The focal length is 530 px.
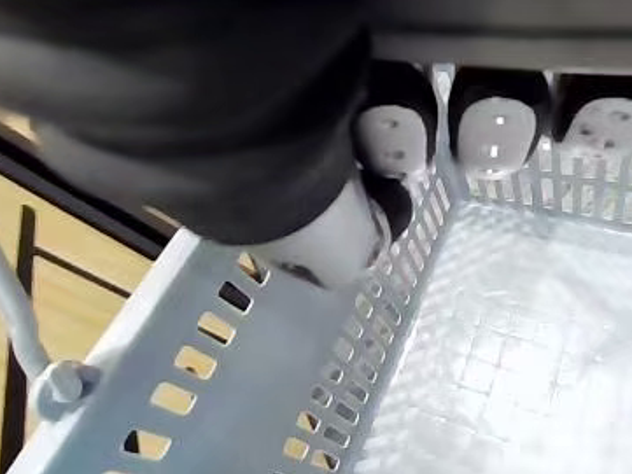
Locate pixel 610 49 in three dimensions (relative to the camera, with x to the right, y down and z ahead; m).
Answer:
(0.034, -0.022, 0.055)

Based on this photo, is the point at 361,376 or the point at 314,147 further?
the point at 361,376

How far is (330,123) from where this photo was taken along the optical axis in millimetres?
66

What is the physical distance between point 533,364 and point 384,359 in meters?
0.089

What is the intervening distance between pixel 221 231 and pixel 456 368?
27.4cm

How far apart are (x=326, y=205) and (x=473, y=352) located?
0.889ft

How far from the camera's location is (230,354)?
20.8cm

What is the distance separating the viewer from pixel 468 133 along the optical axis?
0.307 feet

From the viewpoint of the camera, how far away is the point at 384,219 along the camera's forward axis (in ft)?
0.366

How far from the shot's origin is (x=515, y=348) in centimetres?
31.6

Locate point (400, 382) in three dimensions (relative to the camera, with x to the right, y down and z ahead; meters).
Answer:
(0.052, 0.089, 0.327)

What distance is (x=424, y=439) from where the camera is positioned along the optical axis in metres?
0.309

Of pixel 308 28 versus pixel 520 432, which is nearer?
pixel 308 28

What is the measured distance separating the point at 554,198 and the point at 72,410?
0.956 feet

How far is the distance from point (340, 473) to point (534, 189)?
0.208 metres

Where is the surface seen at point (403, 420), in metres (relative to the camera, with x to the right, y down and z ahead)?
(0.052, 0.108, 0.317)

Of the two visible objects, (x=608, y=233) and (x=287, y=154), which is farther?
(x=608, y=233)

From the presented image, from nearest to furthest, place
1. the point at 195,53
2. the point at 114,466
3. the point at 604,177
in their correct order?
the point at 195,53
the point at 114,466
the point at 604,177

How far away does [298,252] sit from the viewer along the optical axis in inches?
3.57

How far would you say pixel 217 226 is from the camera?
0.253 ft

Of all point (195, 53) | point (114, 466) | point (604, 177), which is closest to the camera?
point (195, 53)

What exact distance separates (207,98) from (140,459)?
0.501 feet

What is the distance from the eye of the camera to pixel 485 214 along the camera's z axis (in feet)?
1.178
